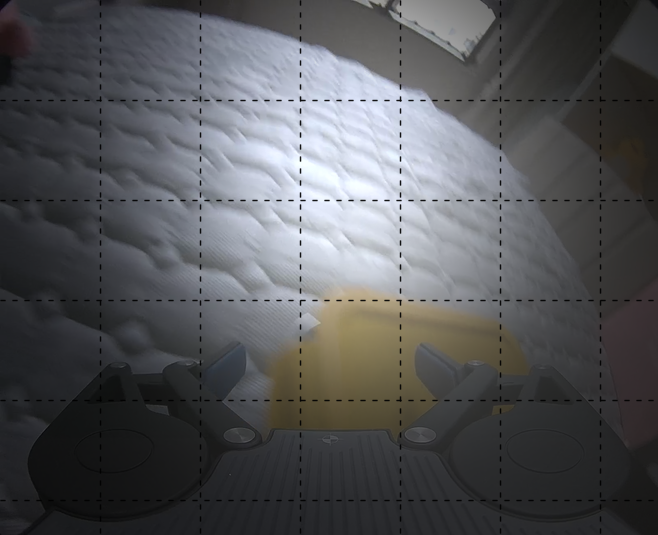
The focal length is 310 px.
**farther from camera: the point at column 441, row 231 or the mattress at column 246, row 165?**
Seen from the camera, of the point at column 441, row 231 and the mattress at column 246, row 165 the further one is the point at column 441, row 231.

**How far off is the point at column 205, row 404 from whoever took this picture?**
The distance from the camera to the point at column 205, row 404 is 7.1 centimetres.

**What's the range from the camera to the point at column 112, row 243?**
Seen from the camera, the point at column 112, row 243 lies at a depth of 19.0 centimetres.

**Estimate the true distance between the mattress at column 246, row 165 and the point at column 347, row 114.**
The real-world distance between the mattress at column 246, row 165 and the point at column 347, row 114 is approximately 32.1 centimetres.

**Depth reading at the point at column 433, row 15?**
The point at column 433, row 15 appears at a camera distance of 136.2 centimetres.

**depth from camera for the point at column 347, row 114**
The point at column 347, row 114 lies at roughly 54.1 centimetres from the camera.

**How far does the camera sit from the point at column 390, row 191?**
The depth of the point at column 390, row 191 is 41.7 centimetres.

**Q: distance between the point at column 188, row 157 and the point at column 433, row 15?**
The vector from the point at column 188, row 157 to the point at column 433, row 15 has a length of 201.5 centimetres.

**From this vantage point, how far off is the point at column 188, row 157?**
The range from the camera to the point at column 188, row 157 is 28.1 centimetres.

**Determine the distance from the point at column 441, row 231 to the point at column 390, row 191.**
Measured in 3D, the distance from the point at column 441, row 231 to the point at column 390, row 191 is 9.2 centimetres.

